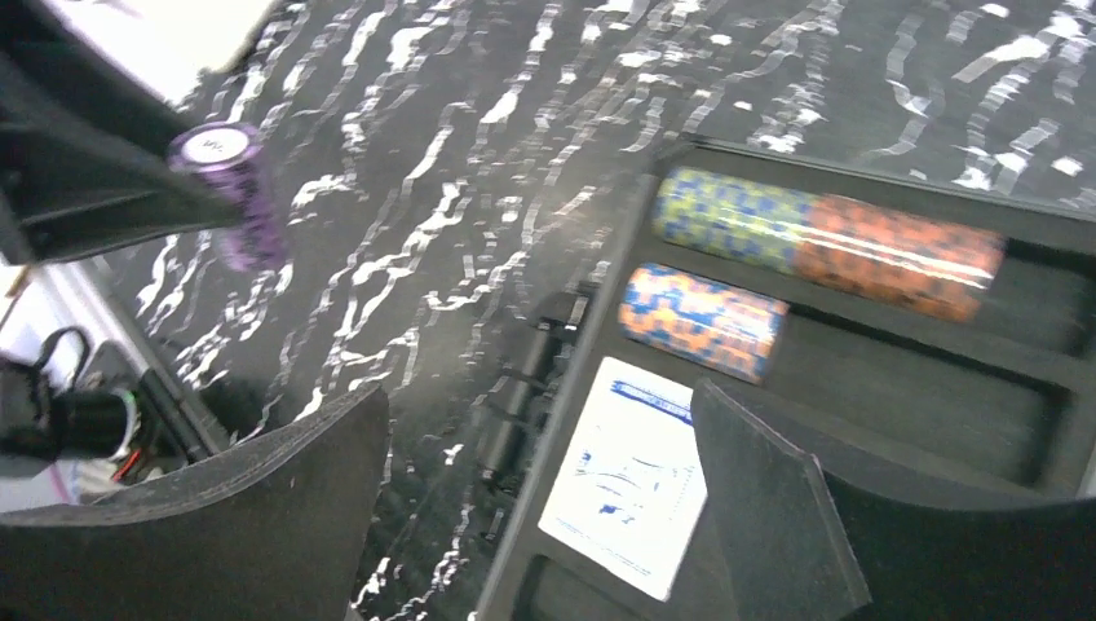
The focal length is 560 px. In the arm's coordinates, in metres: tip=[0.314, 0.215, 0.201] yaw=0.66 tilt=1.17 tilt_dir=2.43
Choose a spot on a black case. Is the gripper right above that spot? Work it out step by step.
Black case: pixel (960, 400)
Spot straight below the gripper: (657, 418)
Offset right in the image ≈ 0.122 m
Offset up in the image ≈ 0.004 m
Image right, in the arm's axes = (cos(yaw), sin(yaw)) = (cos(0.66), sin(0.66)) = (0.790, 0.613)
Image up, in the arm's axes = (-sin(yaw), cos(yaw)) = (-0.613, 0.790)
Move = offset right · image right + offset up · image up = 0.122 · (0.790, 0.613) + 0.004 · (-0.613, 0.790) = (0.094, 0.078) m
Target = tip + move = (0.314, 0.215) + (0.094, 0.078) = (0.408, 0.293) m
Distance to move = √(0.094² + 0.078²) = 0.122 m
Lined up (within 0.02 m)? 0.122 ≥ 0.02, so no
